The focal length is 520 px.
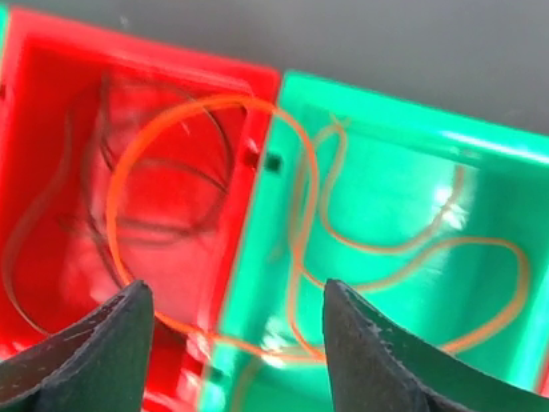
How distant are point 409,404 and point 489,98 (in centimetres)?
22.6

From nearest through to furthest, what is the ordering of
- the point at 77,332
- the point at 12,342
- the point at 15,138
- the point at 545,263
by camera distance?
the point at 77,332, the point at 545,263, the point at 15,138, the point at 12,342

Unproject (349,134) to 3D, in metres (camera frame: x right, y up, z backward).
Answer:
(0.039, 0.037, -0.273)

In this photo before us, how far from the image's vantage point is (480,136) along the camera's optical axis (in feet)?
0.63

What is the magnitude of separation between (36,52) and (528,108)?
0.763ft

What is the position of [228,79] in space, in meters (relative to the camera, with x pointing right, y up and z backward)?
(-0.018, 0.050, -0.206)

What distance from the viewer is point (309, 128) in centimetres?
21.1

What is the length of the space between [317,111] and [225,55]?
10.1cm

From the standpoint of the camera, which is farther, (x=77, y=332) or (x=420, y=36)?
(x=420, y=36)

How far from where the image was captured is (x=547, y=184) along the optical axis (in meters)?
0.21

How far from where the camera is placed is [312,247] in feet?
0.92

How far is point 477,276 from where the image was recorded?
0.877ft

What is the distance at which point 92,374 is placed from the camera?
0.09 meters

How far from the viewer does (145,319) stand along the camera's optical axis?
13.5cm

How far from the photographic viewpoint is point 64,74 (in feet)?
0.80

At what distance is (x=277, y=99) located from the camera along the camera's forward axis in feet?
0.67

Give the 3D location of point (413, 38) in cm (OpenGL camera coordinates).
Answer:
(7.0, 8.5, -27.0)

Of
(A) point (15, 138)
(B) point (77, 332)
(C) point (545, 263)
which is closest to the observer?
(B) point (77, 332)

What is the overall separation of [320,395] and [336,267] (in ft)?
0.24

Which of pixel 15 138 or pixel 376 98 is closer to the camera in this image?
pixel 376 98

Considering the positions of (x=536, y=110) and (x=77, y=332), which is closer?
(x=77, y=332)

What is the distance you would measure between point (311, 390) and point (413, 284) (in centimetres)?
8.1

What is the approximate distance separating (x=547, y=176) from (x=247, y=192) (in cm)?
11.7
